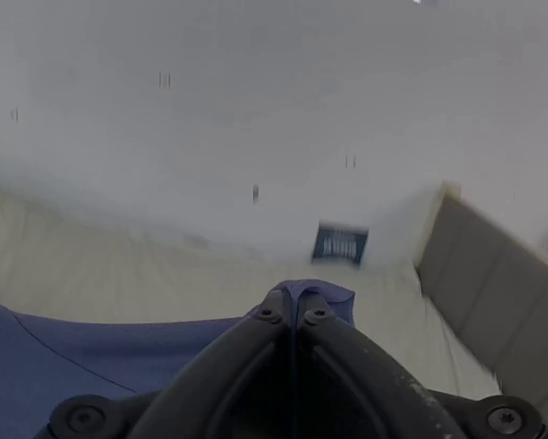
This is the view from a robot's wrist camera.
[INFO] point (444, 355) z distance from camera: 596 mm
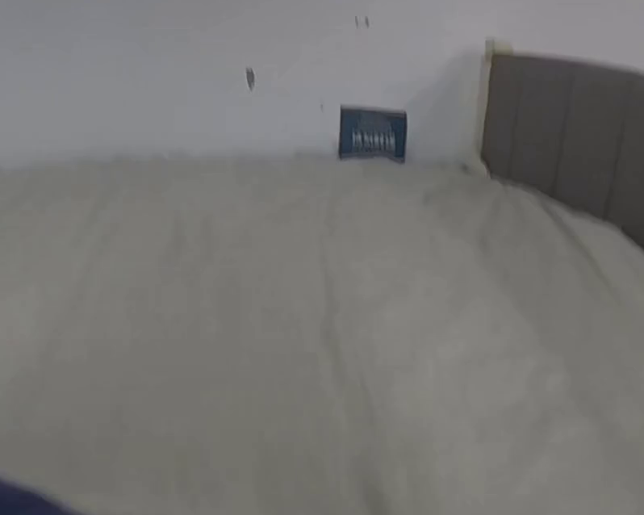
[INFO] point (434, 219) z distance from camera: 675 mm
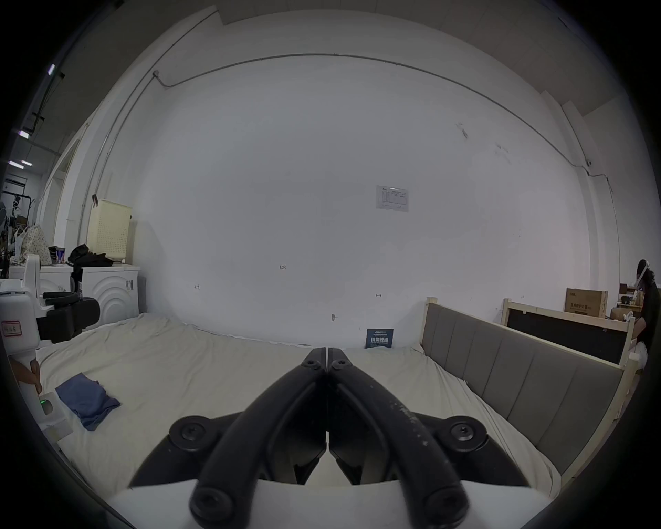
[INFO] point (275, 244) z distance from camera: 1192 mm
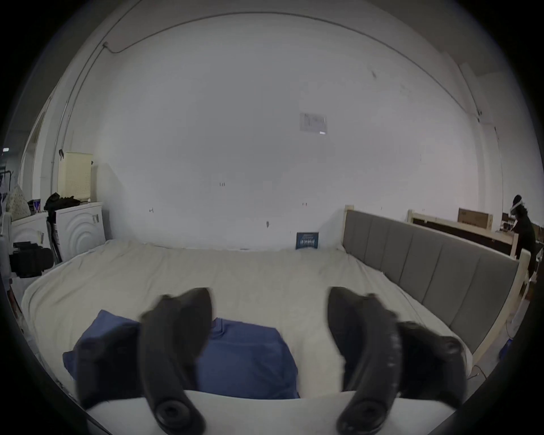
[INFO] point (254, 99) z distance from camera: 1019 mm
